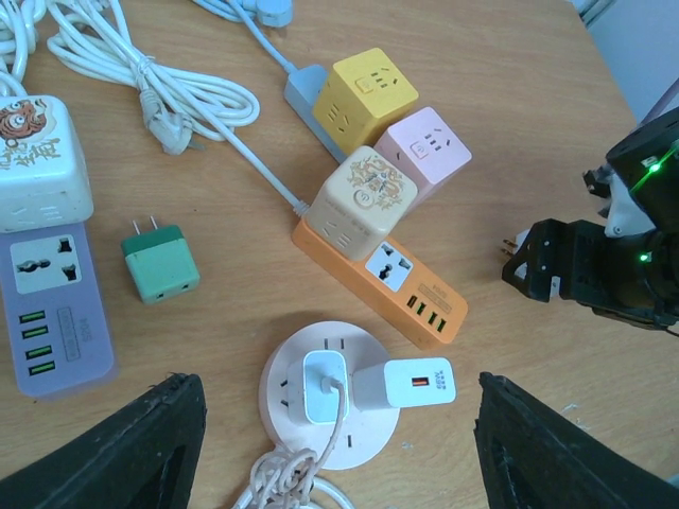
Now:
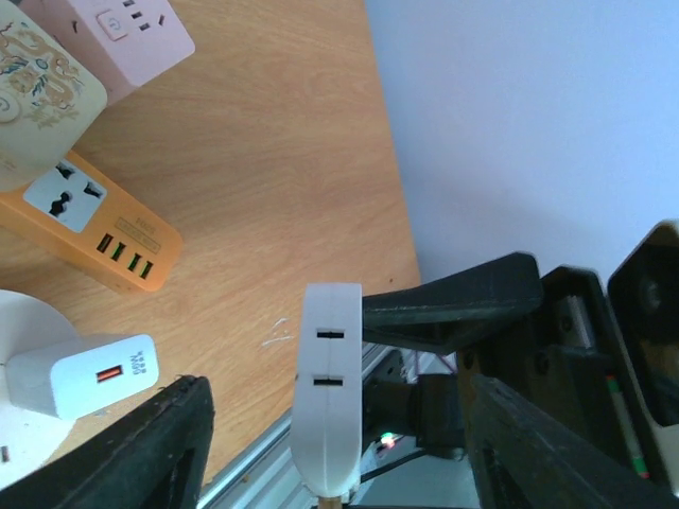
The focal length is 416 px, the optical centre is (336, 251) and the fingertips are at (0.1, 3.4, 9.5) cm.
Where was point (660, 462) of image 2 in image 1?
out of view
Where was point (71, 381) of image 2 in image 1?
[396, 378]
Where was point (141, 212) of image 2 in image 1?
[436, 281]
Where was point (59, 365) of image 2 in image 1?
[389, 364]
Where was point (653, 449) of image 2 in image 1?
out of view
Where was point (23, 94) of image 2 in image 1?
[375, 192]
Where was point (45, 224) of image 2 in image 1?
[376, 284]
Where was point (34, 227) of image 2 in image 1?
[370, 287]
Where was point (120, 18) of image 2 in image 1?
[423, 145]
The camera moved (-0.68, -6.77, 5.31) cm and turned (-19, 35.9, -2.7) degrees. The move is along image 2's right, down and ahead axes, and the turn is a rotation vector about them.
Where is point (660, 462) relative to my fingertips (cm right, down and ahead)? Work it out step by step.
Match in image 1: out of view, so can't triangulate
Depth ≈ 12.2 cm
Right of the camera = (x − centre x) × depth ÷ focal length = (660 − 336) × 12.2 ÷ 416 = 9.5 cm
Down from the camera = (y − centre y) × depth ÷ focal length = (462 − 251) × 12.2 ÷ 416 = 6.2 cm
Offset = (right, down, depth) − fingertips = (9.5, 6.2, 12.2) − (0.1, 3.4, 9.5) = (9.4, 2.8, 2.7) cm
Between the fingers? no
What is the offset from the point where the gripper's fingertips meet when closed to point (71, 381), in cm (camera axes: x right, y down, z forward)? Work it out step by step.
Match in image 1: (396, 378)
Lens distortion: small
With the camera's turn undone = (396, 378) rotated by (19, -35.9, 2.7) degrees = (115, 234)
Disparity in y = 234 − 381 = -147 px
Pixels from centre = 234 − 251 = -17 px
Depth = (focal length × move down − pixels from centre × move ahead) ÷ disparity = (416 × (-6.77) − (-17) × 5.31) ÷ (-147) = (-2816.32 − (-90.27)) ÷ (-147) = -2726.05 ÷ (-147) = 18.5 cm
Right of the camera ≈ -11.9 cm
Down from the camera ≈ 5.9 cm
Offset = (right, down, depth) − fingertips = (-11.9, 5.9, 18.5) − (0.1, 3.4, 9.5) = (-12.0, 2.5, 9.0) cm
Between the fingers? no
